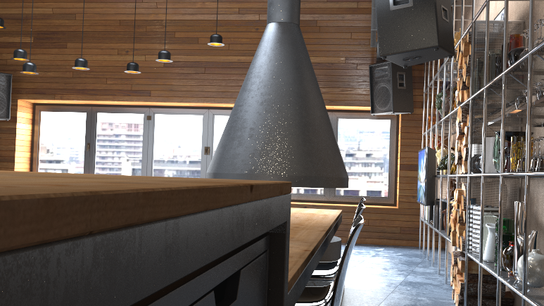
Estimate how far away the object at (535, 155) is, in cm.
323.5
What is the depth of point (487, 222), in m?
4.231
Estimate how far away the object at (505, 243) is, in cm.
387.5
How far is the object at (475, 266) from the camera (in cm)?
475.6
